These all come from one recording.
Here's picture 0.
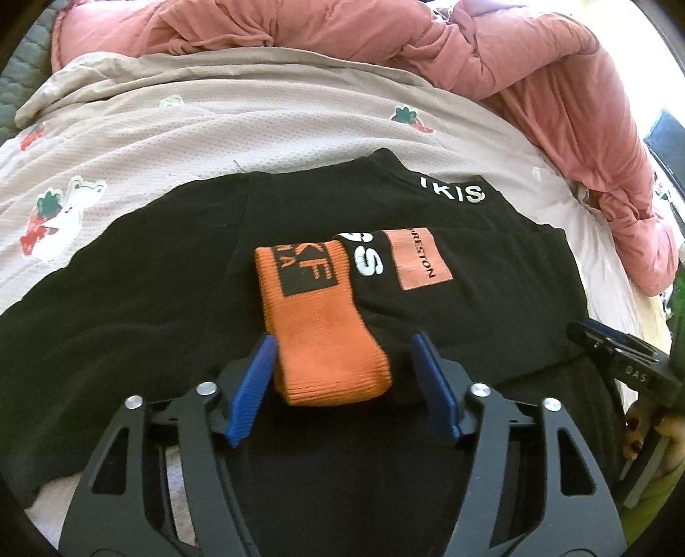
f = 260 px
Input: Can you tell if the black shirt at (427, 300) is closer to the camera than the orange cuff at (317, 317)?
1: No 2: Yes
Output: 1: No
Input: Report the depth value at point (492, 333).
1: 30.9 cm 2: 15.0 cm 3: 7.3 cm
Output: 2: 15.0 cm
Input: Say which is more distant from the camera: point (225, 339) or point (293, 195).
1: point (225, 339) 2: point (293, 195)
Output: 2: point (293, 195)
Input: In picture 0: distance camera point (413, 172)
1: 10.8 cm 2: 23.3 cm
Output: 2: 23.3 cm
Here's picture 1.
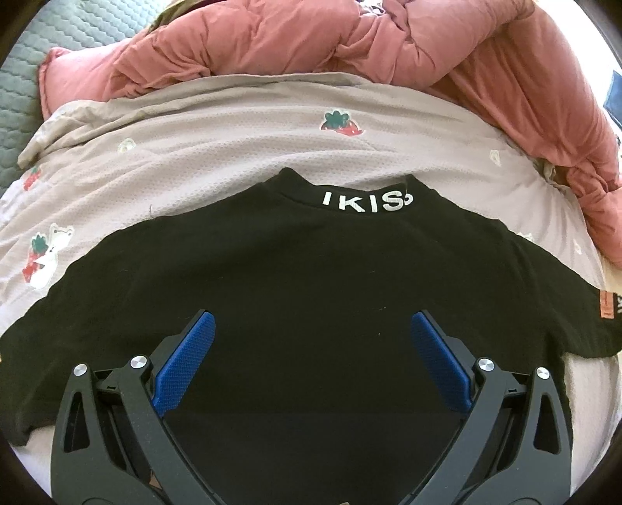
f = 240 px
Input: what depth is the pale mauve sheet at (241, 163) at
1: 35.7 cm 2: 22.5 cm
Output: 2: 22.5 cm
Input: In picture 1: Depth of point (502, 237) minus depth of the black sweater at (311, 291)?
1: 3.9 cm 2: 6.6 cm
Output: 1: 3.9 cm
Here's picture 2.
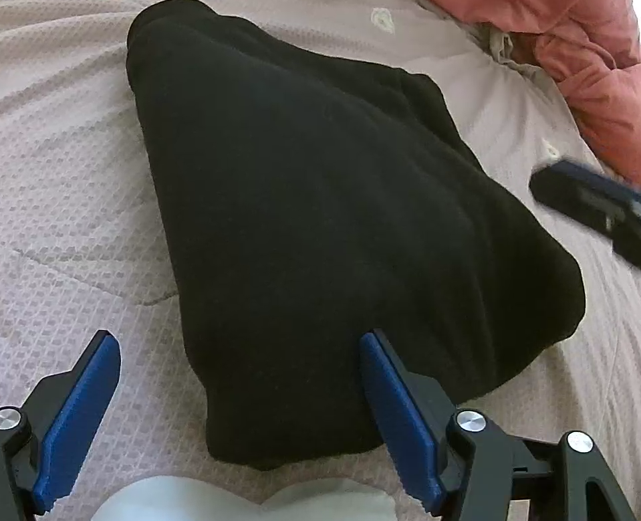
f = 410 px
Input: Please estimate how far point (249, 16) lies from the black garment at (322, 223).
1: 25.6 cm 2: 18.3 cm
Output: 1: 25.6 cm
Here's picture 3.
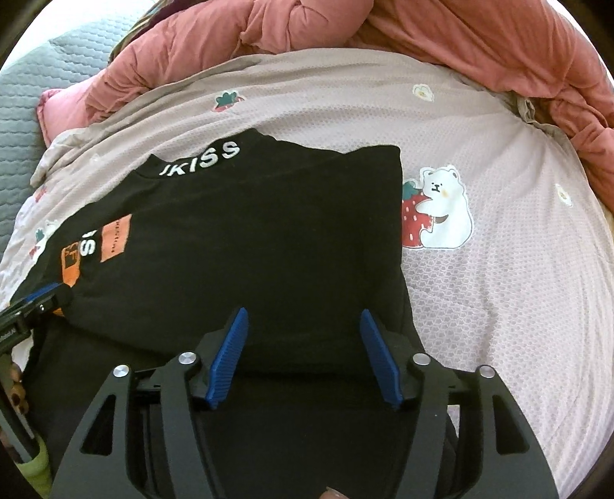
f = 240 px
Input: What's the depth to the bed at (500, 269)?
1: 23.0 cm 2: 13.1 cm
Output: 2: 13.1 cm
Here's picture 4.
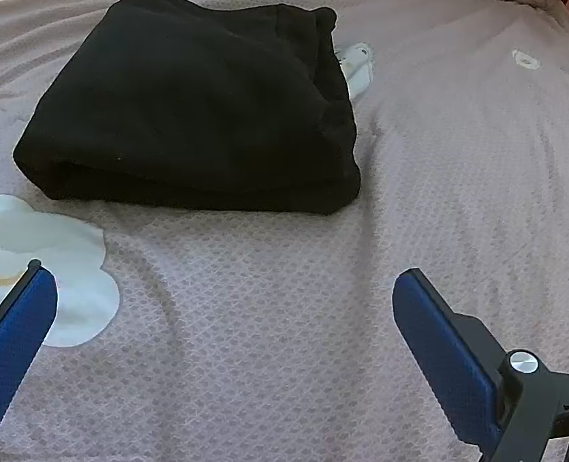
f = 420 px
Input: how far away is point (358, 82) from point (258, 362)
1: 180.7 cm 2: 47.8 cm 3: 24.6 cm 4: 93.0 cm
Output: 3: 24.6 cm
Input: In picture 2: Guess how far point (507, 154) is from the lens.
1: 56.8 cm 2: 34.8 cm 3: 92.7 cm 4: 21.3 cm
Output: 2: 34.8 cm
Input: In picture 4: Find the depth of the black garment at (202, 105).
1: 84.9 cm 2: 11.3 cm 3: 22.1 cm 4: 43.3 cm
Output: 3: 22.1 cm
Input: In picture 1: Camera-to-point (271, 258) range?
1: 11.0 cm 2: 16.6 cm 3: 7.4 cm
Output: 2: 16.6 cm
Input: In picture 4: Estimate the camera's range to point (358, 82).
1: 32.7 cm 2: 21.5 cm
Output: 1: 32.7 cm
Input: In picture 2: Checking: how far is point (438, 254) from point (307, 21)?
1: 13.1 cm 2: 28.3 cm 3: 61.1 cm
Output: 2: 28.3 cm
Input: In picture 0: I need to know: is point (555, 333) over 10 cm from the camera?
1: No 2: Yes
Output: 2: Yes
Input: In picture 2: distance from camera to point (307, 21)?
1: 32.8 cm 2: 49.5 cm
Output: 1: 32.8 cm
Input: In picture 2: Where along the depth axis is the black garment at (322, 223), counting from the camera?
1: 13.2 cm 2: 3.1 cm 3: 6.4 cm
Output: 1: 13.2 cm
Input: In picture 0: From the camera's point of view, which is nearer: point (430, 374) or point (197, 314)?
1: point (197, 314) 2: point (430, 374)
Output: 2: point (430, 374)
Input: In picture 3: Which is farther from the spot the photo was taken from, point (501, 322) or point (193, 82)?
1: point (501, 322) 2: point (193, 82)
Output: 2: point (193, 82)
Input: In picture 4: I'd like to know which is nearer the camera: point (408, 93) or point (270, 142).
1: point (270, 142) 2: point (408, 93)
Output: 1: point (270, 142)
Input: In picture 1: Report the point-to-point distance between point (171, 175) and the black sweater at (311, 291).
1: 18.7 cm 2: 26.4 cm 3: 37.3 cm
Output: 1: 18.7 cm
